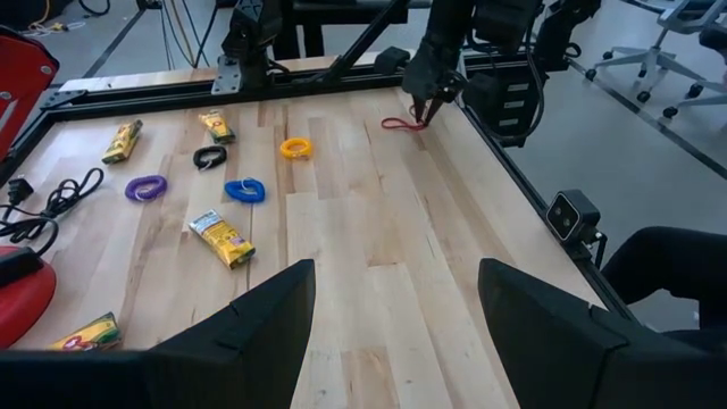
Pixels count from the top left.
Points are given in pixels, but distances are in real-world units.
The vector from the spot at pixel <99, 16> to the spot at pixel <224, 218> has a length of 4.734 m.
The spot at pixel <429, 360> sits 0.333 m from the camera.
The distance from the camera to the spot at pixel <518, 19> comes out to 0.452 m.
The spot at pixel <677, 58> is at a depth of 2.543 m.
The z-distance from the camera to the spot at pixel <99, 16> is 3.835 m.
Seen from the camera, the spot at pixel <224, 218> lies at a depth of 0.471 m.
Seen from the camera, the spot at pixel <482, 80> lies at a depth of 0.528 m.
